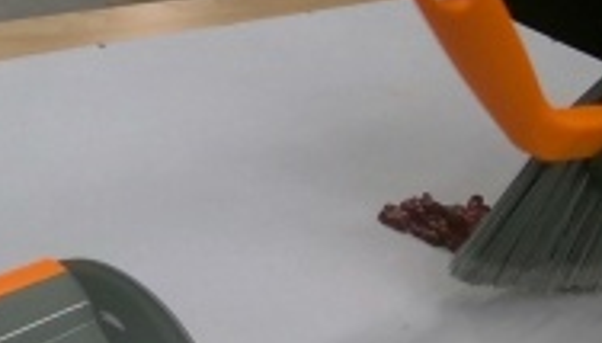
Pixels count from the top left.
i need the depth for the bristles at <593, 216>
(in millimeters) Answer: 299
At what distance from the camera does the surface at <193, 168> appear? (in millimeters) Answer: 352
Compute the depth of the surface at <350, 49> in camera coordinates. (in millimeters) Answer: 545
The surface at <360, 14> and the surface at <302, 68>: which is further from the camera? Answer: surface at <360, 14>
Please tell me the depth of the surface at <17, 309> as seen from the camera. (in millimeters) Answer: 239
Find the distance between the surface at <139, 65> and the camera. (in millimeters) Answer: 444
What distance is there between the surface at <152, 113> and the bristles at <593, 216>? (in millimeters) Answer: 232
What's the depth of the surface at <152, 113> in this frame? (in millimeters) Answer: 392
